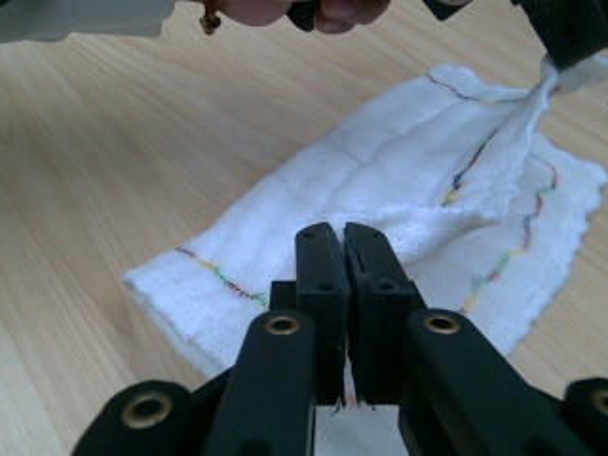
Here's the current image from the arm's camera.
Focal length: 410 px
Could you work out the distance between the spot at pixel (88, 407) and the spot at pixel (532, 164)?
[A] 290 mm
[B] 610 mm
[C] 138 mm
A
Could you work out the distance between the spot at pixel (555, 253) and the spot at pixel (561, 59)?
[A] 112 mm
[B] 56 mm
A
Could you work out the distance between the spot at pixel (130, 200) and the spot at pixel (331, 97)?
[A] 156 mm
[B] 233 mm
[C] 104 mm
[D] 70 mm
A
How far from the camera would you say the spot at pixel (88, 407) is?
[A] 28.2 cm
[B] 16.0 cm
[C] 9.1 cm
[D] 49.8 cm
B
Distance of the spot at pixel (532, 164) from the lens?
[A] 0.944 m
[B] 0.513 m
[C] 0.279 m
C
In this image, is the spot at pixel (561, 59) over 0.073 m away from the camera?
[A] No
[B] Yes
B
